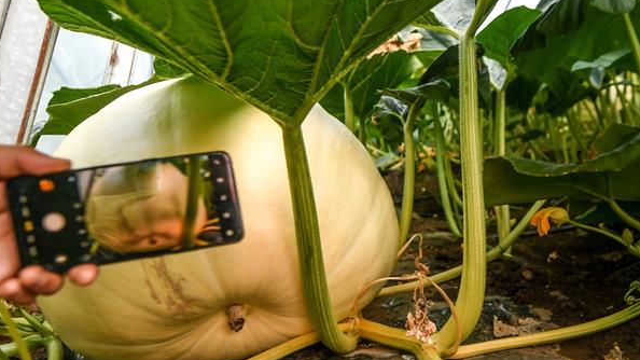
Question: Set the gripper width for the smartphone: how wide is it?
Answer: Roughly 70 mm.

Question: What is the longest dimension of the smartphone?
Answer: Roughly 164 mm at its longest.

